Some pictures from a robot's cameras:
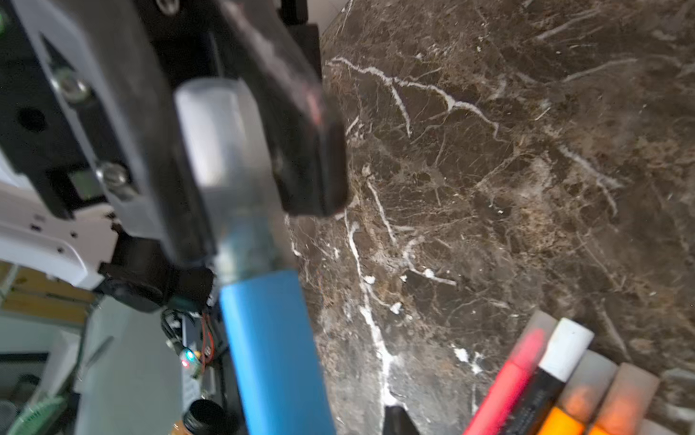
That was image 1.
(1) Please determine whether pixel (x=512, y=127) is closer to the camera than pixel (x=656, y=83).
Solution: No.
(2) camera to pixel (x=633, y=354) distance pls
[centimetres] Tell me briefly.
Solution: Maybe 18 cm.
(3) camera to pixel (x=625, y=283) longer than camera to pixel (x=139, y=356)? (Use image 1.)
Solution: No.
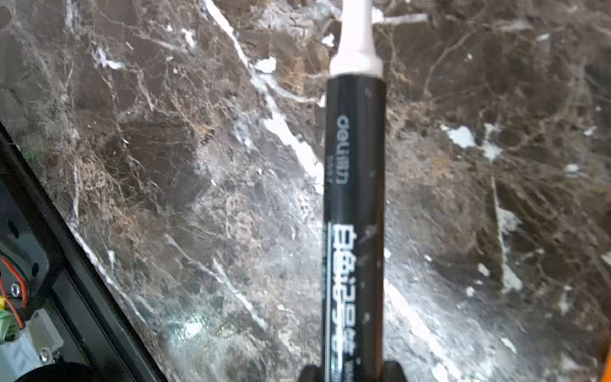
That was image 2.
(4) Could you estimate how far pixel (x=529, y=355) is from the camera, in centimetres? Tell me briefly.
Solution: I'd say 12 cm.
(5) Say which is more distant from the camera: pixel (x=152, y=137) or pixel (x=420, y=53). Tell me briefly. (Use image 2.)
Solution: Pixel (x=152, y=137) is deeper.
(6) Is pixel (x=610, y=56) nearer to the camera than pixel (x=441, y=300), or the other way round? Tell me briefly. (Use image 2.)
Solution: The closer one is pixel (x=610, y=56).
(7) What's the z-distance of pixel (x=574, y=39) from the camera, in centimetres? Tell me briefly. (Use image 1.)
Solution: 28 cm or so.
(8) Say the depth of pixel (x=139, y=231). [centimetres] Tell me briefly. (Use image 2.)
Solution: 23 cm from the camera.
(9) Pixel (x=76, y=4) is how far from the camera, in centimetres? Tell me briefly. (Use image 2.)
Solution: It's about 25 cm away.
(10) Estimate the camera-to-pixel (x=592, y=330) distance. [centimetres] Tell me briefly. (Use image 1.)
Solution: It's 20 cm away.
